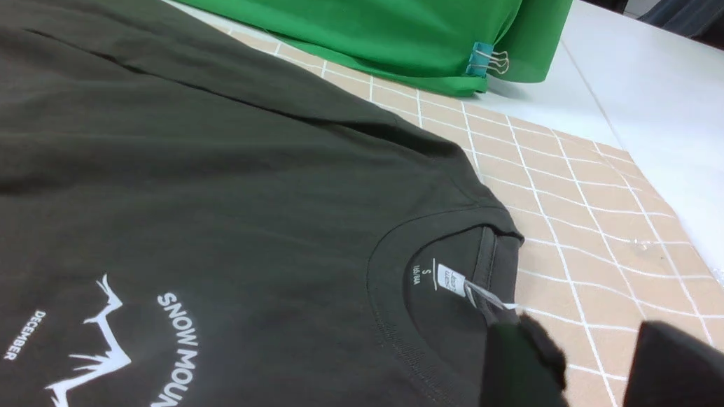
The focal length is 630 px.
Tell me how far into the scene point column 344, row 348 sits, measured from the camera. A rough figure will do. 32 cm
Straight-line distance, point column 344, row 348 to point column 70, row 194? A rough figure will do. 17 cm
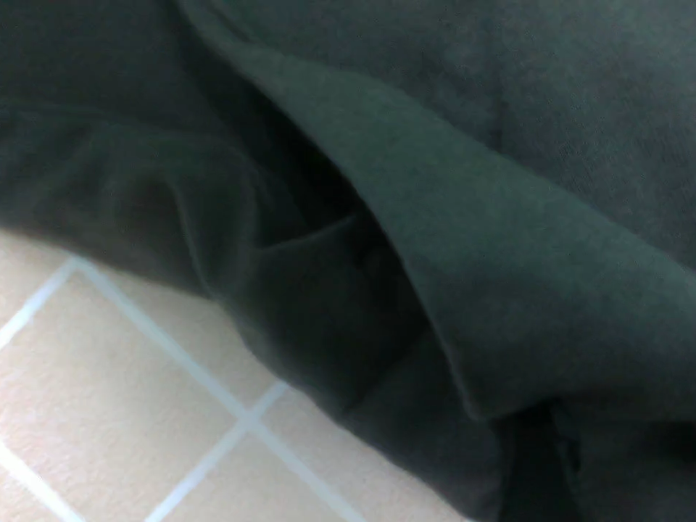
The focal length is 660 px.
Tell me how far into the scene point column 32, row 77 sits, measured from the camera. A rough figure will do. 13 cm
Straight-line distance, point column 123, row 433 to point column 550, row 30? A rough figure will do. 12 cm
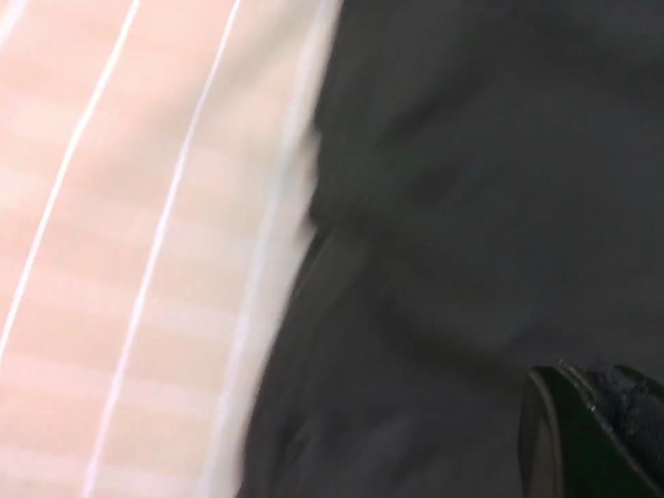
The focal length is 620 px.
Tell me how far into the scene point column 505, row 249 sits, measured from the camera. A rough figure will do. 36 cm
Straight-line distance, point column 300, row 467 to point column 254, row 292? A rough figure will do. 9 cm
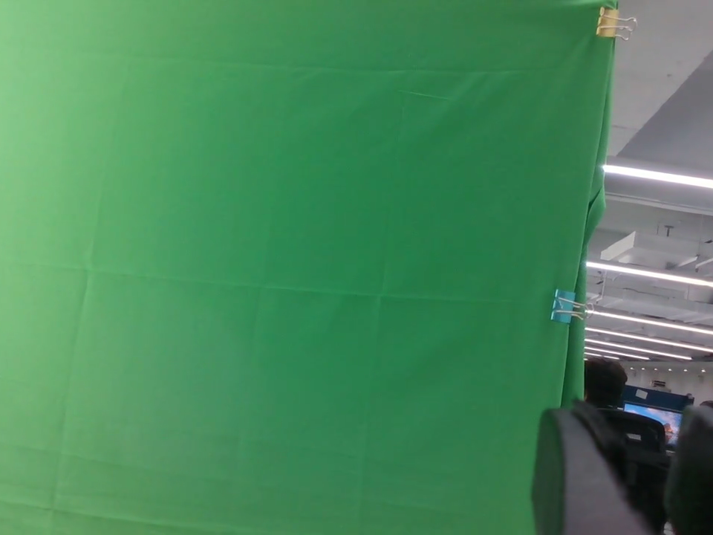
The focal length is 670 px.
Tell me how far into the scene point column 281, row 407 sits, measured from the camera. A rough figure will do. 66 cm
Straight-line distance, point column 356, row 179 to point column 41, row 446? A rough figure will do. 42 cm
